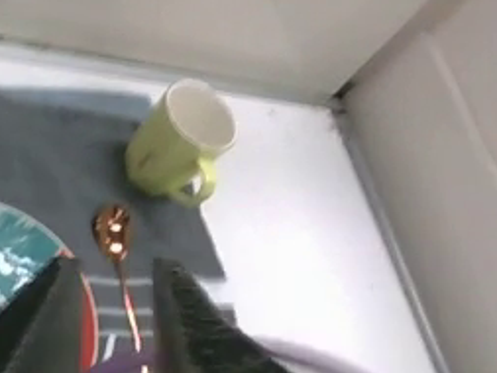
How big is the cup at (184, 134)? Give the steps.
True size ≈ 12.3 cm
Opposite edges: (159, 195), (206, 83)
Size in the image = √((206 − 159)² + (195 − 83)²) = 121 px
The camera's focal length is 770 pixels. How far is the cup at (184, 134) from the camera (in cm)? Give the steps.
Distance = focal length × true size ÷ size in the image = 770 × 12.3 ÷ 121 = 78.3 cm
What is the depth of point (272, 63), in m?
1.018
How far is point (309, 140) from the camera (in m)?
1.012
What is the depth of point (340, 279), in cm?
90.2
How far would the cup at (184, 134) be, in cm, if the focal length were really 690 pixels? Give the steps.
Distance = focal length × true size ÷ size in the image = 690 × 12.3 ÷ 121 = 70.1 cm
